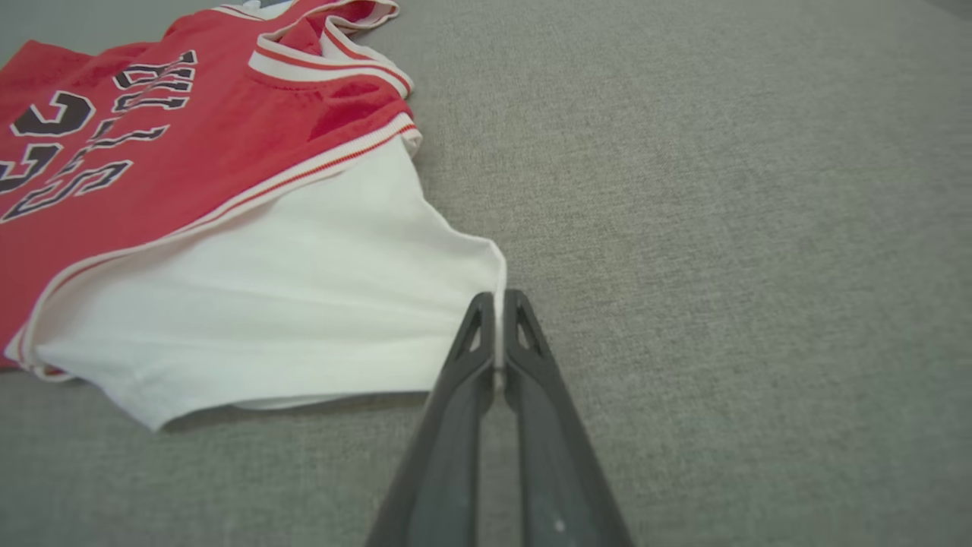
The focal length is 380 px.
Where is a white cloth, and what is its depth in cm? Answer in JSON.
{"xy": [291, 310], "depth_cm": 12.1}
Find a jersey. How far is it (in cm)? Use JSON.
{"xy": [167, 131], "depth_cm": 18.5}
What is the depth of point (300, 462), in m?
0.100
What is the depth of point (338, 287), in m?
0.125
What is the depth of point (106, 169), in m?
0.175
